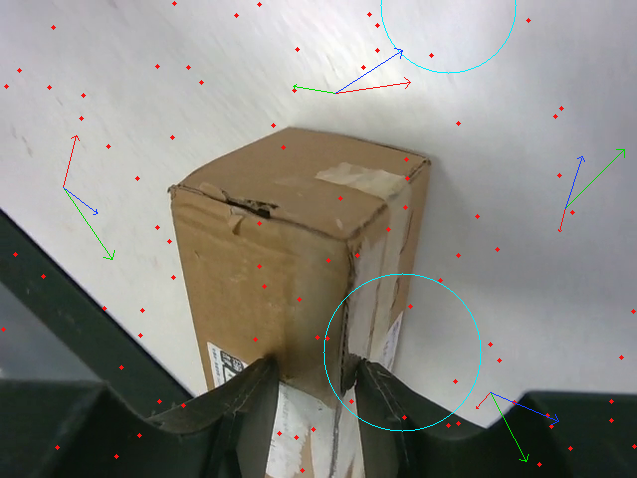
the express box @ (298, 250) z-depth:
10 cm
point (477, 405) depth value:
22 cm
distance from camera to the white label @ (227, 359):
15 cm
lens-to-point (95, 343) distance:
45 cm
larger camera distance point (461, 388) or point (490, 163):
point (461, 388)
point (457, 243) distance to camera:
17 cm
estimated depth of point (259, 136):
19 cm
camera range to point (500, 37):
12 cm
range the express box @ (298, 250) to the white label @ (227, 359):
7 cm
